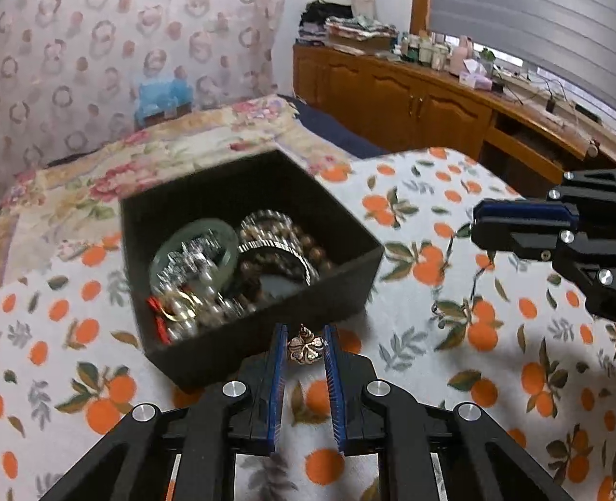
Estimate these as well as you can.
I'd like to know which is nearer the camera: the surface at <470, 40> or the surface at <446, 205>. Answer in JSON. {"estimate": "surface at <446, 205>"}
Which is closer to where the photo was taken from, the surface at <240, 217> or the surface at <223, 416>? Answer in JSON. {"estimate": "surface at <223, 416>"}
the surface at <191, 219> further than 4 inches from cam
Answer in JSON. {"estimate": true}
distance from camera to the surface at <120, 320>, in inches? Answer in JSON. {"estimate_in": 6.8}
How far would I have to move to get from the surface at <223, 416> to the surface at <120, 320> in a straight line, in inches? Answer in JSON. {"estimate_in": 6.0}
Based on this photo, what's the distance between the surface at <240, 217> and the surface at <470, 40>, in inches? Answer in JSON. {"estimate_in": 63.0}
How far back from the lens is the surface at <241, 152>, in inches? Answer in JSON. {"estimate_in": 37.1}
